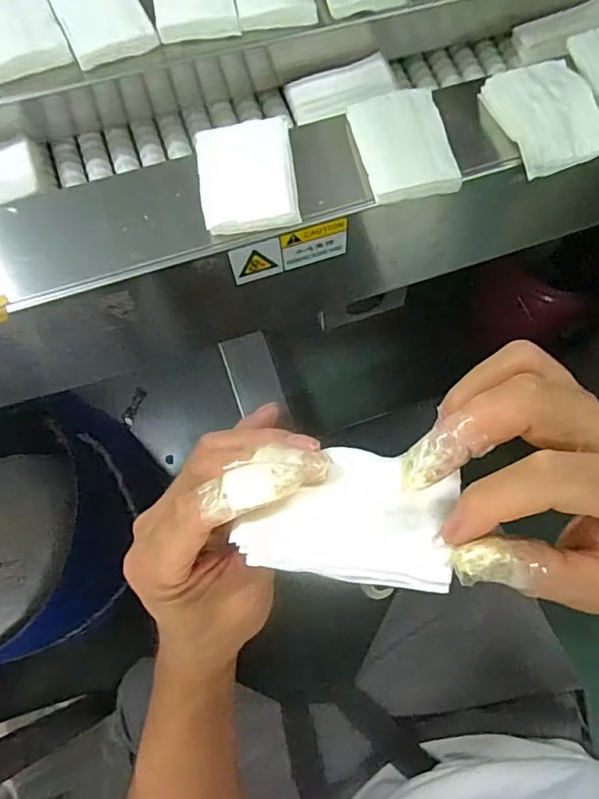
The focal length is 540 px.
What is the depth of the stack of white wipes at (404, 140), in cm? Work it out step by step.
Edge pixels: (386, 93), (422, 197)
Physical size ≈ 9.2 cm
Size in the image = sqrt((422 - 386)^2 + (197 - 93)^2) = 110 px
Depth = focal length * physical size / size in the image = 540 * 9.2 / 110 = 45.2 cm
